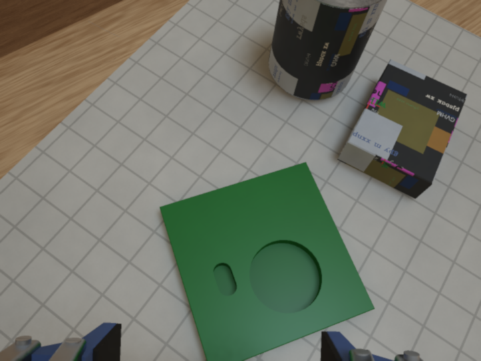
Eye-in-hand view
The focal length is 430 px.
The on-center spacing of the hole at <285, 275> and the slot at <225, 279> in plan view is 42 millimetres.
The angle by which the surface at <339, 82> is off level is 90 degrees.
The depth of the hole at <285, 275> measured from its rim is 9 millimetres.
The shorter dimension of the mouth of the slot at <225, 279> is 13 millimetres.
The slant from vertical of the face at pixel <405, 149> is 90 degrees.
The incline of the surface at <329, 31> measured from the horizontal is 90 degrees.
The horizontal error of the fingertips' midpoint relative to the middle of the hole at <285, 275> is 72 millimetres.
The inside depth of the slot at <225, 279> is 8 millimetres.
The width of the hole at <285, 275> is 51 millimetres.
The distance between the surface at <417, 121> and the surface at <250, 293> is 184 millimetres.
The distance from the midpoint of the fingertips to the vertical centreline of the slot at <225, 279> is 51 millimetres.
